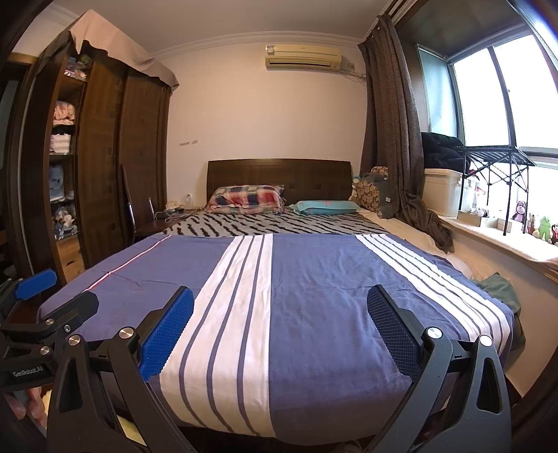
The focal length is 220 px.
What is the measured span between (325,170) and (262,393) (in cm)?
205.5

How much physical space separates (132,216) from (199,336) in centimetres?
156.2

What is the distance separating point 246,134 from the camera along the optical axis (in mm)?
2055

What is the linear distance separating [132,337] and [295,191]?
2.089m

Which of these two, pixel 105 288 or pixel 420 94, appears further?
pixel 420 94

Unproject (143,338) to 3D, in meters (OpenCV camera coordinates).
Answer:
(-0.054, 0.044, 0.065)

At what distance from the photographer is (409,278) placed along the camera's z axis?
60.5cm

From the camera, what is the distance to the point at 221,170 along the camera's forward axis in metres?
2.078

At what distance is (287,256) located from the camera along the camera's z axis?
81.7 cm

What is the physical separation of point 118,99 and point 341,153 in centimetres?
221.5

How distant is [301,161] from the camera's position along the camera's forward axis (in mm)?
2062

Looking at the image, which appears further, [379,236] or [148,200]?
[148,200]

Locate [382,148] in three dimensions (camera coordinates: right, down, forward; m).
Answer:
(0.989, -0.769, 1.771)

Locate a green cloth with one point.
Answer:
[499,286]

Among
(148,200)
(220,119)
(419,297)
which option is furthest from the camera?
(220,119)

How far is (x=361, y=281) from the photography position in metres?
0.622

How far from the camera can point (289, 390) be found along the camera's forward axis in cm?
27.3

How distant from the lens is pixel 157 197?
6.788 ft
